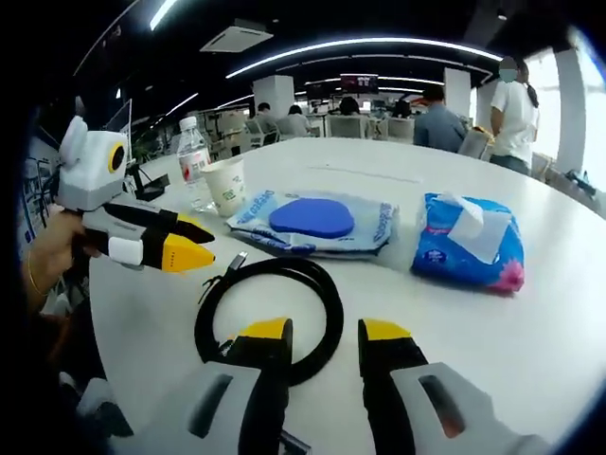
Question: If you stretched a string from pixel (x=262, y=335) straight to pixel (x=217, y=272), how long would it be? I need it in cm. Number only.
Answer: 14.3

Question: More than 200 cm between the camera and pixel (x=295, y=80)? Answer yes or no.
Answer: Yes

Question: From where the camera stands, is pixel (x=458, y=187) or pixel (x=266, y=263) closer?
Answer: pixel (x=266, y=263)

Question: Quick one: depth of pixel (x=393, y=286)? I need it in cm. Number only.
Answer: 17.4

